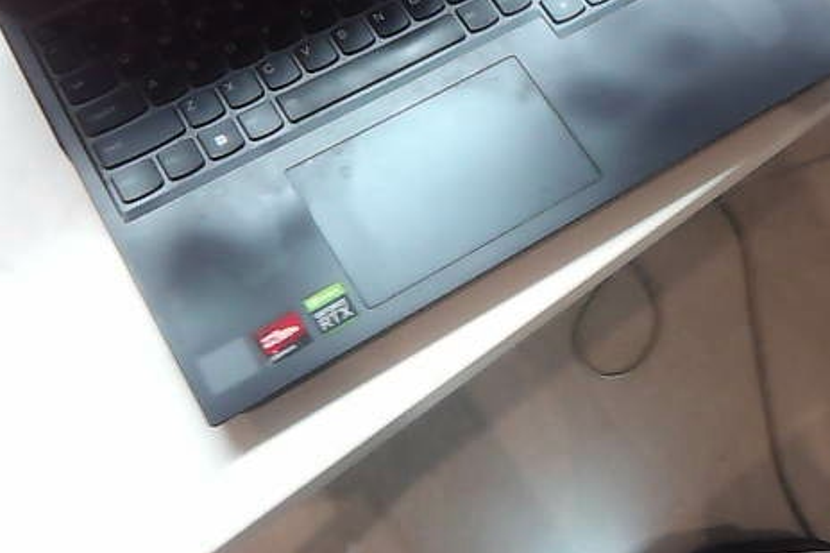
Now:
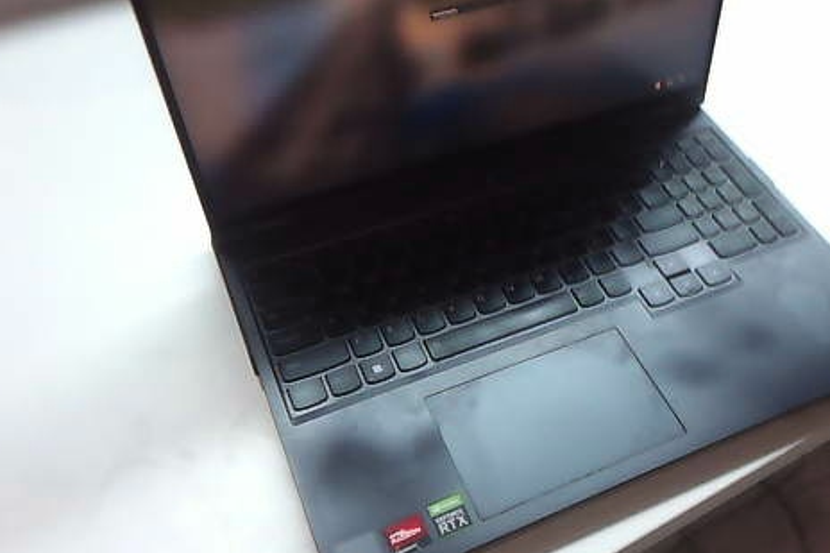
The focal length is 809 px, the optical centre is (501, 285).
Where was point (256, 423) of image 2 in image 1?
[84, 222]
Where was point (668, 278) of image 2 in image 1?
out of view
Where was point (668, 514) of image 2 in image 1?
[585, 272]
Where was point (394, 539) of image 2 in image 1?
[268, 343]
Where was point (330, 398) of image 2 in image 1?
[166, 183]
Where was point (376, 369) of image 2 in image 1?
[220, 141]
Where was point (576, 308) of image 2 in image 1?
[464, 35]
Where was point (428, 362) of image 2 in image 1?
[284, 125]
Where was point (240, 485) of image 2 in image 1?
[80, 299]
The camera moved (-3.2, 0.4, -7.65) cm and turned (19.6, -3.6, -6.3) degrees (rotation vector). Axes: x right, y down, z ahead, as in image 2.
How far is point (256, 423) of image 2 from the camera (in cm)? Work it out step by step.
In image 1: (84, 222)
Lens distortion: small
Without the rotation = (84, 222) rotated by (-19.6, 3.6, 6.3) degrees = (132, 458)
Disparity in x = 132 - 256 = -124 px
Pixels from centre = 132 - 501 = -369 px
Depth = (focal length * move right - pixels from centre * move ahead) / disparity = (809 * (-3.2) - (-369) * (-7.65)) / (-124) = (-2588.8 - 2822.85) / (-124) = -5411.65 / (-124) = 43.6 cm
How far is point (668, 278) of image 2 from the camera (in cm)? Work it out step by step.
In image 1: out of view, so can't triangulate
Depth: about 50.0 cm
